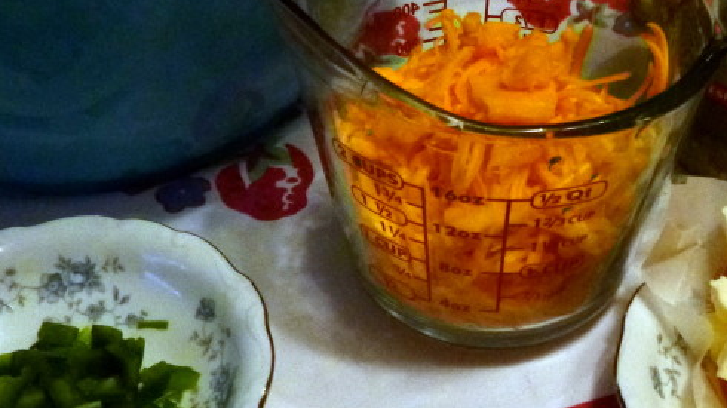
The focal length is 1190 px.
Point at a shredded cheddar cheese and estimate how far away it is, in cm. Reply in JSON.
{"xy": [503, 181], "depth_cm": 31.1}
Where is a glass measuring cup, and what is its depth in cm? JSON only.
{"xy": [506, 180], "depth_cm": 31.1}
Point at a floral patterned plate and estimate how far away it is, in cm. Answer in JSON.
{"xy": [2, 322], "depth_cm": 35.3}
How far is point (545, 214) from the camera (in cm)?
31.6
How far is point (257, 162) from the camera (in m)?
0.42
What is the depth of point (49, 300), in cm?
35.8
